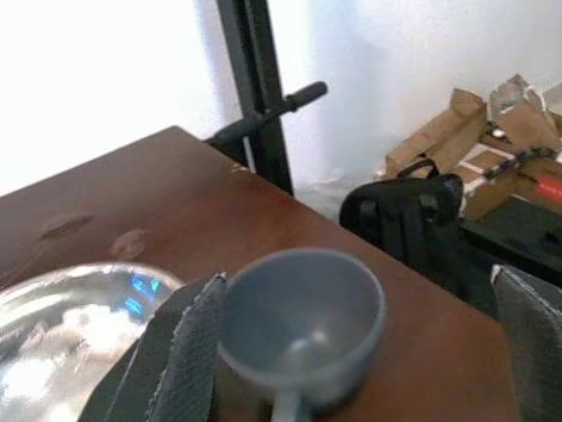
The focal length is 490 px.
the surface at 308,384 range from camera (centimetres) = 23
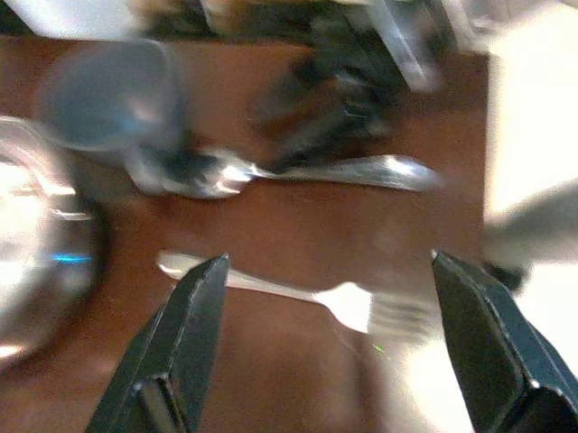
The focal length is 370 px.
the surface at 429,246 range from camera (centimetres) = 23
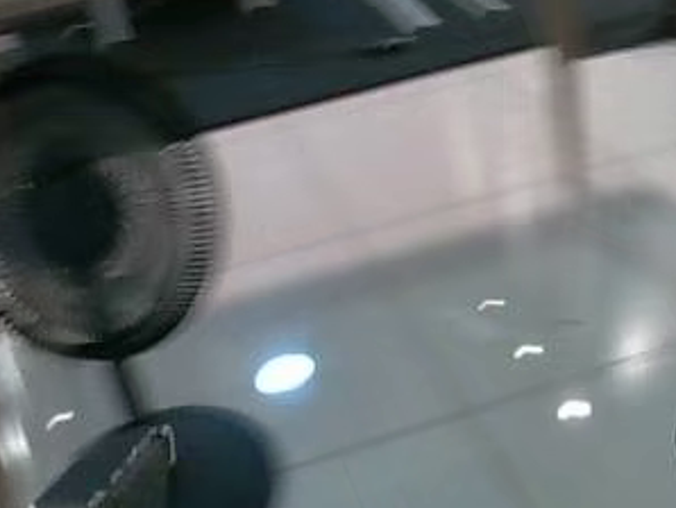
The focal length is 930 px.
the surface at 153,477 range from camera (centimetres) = 10
